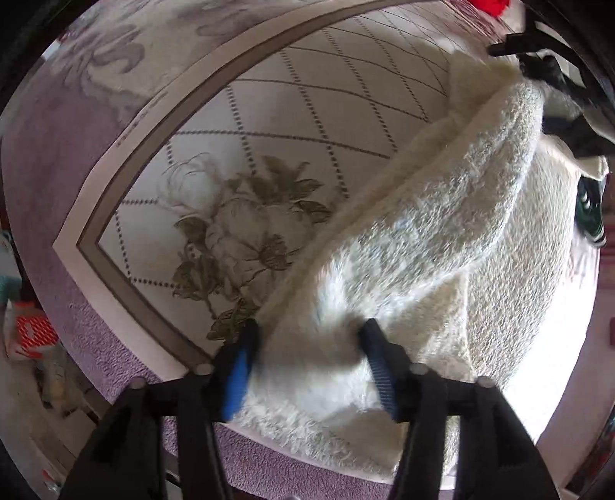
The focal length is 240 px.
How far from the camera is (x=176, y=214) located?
0.396 feet

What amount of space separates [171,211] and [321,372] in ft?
0.38

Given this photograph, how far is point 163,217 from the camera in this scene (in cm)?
11.9

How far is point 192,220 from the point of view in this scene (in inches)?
4.80

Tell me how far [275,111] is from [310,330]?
0.14m

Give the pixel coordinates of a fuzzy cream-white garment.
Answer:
(441, 230)

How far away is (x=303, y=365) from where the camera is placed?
0.10 meters

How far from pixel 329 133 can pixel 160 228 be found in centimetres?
11.9

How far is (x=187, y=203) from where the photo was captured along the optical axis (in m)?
0.12

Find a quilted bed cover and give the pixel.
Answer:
(268, 134)

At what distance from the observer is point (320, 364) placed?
0.10m

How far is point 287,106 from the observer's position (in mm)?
141

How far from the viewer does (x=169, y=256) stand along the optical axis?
0.12 m

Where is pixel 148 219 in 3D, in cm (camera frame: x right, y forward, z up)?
(-9.4, 11.8, 1.9)

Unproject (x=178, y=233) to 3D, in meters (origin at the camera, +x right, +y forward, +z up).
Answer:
(-0.072, 0.120, 0.010)
